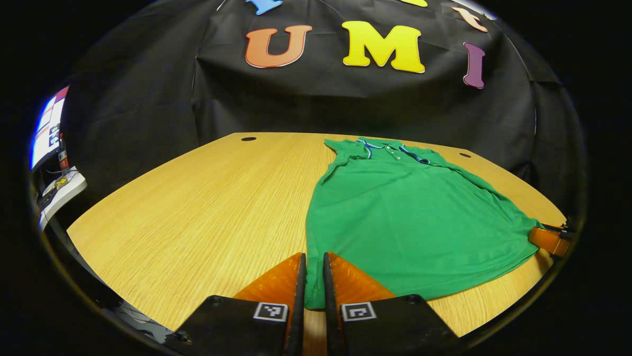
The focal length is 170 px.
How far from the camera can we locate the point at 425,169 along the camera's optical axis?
1.068 feet

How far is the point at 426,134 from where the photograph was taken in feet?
1.997

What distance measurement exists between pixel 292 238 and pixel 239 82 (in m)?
0.762

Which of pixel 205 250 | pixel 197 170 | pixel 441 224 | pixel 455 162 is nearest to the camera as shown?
pixel 205 250

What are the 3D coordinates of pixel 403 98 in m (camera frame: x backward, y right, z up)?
(-0.554, 0.355, 0.367)

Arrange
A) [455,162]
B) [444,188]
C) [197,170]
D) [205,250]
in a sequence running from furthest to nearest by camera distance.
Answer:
[455,162] → [197,170] → [444,188] → [205,250]

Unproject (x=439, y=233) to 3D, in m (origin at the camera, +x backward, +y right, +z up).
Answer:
(-0.161, 0.154, -0.078)

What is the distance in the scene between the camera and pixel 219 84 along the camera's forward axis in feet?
1.919

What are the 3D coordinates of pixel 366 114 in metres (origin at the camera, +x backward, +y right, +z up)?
(-0.624, 0.204, 0.292)

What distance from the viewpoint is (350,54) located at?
49.9cm

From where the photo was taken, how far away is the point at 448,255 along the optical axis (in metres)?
0.128

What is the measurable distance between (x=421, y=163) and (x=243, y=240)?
16.05 inches

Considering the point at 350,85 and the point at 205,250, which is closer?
the point at 205,250

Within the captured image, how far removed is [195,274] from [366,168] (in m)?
0.336

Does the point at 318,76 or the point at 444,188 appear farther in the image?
the point at 318,76

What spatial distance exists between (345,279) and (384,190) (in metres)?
0.190

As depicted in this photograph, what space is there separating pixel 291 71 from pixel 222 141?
1.371ft

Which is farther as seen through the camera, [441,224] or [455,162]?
[455,162]

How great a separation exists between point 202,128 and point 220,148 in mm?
390

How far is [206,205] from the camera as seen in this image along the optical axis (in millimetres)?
211

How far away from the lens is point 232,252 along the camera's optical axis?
0.145 meters

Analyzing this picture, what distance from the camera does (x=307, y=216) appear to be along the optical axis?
0.203 metres

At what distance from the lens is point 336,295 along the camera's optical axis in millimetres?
76
